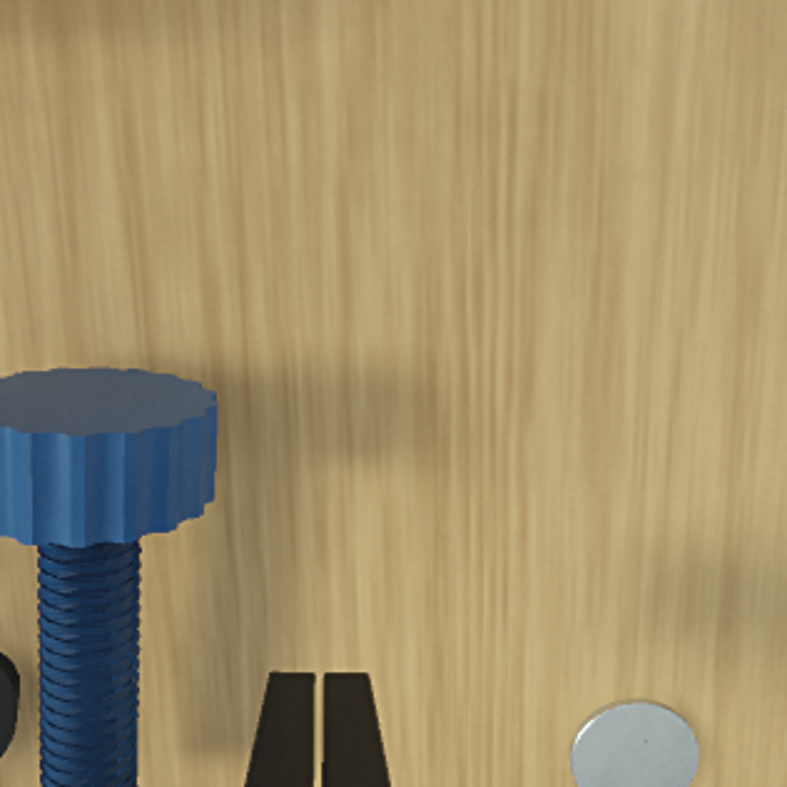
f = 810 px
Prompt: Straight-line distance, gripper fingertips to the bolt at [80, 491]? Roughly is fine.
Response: 45 mm

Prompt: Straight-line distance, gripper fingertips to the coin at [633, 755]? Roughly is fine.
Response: 80 mm

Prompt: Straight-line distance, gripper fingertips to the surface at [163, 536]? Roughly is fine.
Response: 55 mm

